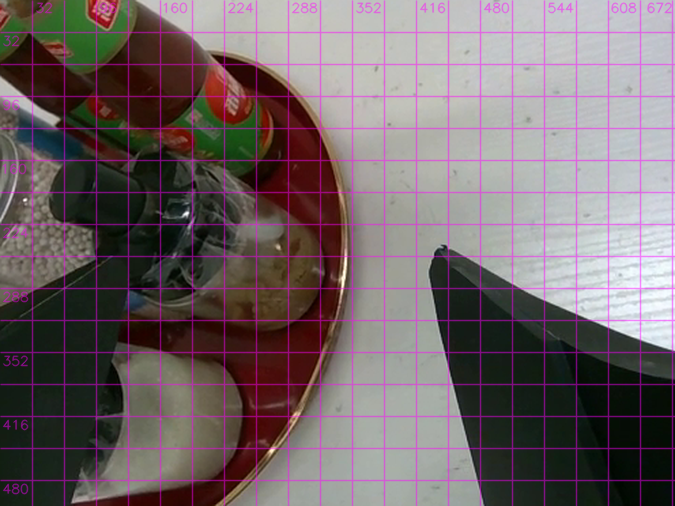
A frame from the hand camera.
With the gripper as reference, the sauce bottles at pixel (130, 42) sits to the left.
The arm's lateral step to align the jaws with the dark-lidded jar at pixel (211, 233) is 26 mm left.
